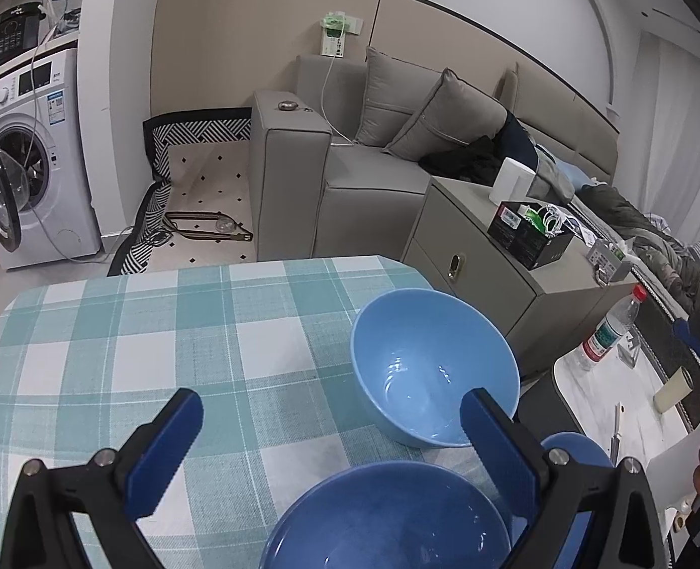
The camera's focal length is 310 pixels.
estimated depth of the teal check tablecloth at (x=133, y=349) ... 28 cm
the darker bowl at (x=384, y=540) distance from viewpoint ... 18 cm
the spot at pixel (x=191, y=182)/the light blue bowl at (x=435, y=369) closer to camera ... the light blue bowl at (x=435, y=369)
